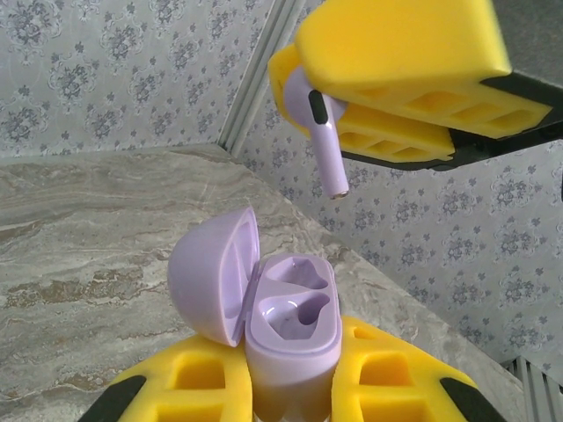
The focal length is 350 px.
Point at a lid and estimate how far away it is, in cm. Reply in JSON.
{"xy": [214, 261], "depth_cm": 6.5}
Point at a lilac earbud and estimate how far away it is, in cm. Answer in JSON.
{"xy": [313, 110], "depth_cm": 7.4}
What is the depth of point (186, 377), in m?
0.068
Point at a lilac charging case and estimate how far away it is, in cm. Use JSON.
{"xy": [282, 302], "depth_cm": 7.9}
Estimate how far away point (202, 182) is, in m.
0.602
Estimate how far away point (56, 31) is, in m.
0.414
